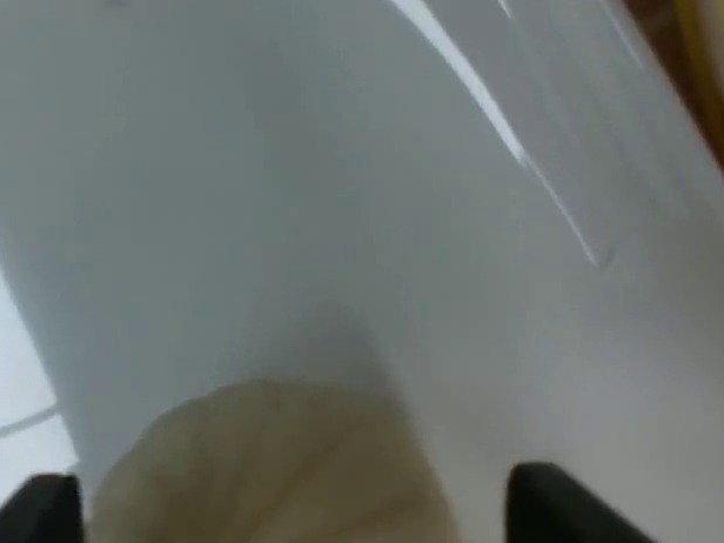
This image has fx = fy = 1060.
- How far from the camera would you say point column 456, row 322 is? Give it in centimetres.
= 15.8
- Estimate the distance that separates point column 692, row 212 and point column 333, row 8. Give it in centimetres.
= 6.2
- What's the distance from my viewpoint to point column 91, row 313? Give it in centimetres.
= 17.5
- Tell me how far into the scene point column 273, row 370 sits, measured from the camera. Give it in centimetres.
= 16.6
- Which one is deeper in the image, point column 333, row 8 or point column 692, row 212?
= point column 333, row 8
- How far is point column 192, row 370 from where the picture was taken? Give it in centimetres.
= 16.9
